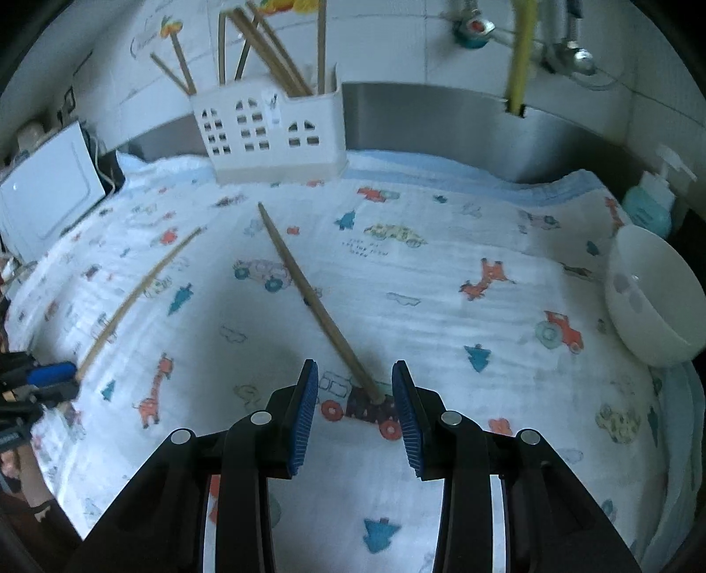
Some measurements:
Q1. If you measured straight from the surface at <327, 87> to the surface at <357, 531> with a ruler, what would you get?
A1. approximately 35.3 cm

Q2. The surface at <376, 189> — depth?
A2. approximately 27.8 cm

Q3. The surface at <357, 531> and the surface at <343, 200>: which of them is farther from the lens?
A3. the surface at <343, 200>

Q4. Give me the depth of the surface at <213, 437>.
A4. approximately 7.0 cm

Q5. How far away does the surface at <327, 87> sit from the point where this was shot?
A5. approximately 22.1 cm

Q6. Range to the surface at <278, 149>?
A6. approximately 27.7 cm

